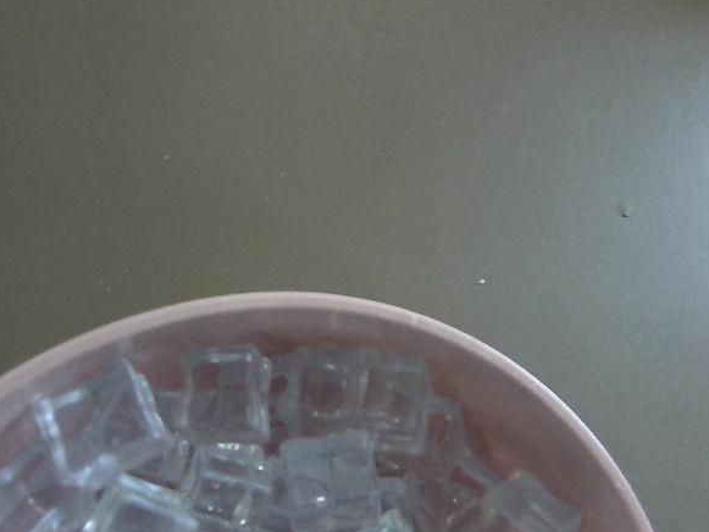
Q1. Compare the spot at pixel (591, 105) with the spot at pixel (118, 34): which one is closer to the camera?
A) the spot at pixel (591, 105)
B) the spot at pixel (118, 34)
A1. B

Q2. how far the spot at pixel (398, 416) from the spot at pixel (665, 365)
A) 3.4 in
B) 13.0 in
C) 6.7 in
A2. C

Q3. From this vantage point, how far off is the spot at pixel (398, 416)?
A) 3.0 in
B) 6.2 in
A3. B

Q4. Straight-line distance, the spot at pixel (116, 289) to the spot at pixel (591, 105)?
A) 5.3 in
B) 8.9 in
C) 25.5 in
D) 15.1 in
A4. B

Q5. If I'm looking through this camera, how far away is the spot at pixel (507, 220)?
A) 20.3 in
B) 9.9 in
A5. B

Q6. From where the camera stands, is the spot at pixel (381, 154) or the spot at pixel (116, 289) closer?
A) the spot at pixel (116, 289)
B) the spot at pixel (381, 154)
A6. A

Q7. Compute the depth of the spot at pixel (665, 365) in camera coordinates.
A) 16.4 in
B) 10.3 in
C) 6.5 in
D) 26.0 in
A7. B

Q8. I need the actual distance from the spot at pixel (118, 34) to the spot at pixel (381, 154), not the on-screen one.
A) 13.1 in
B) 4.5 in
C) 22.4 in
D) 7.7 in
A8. B

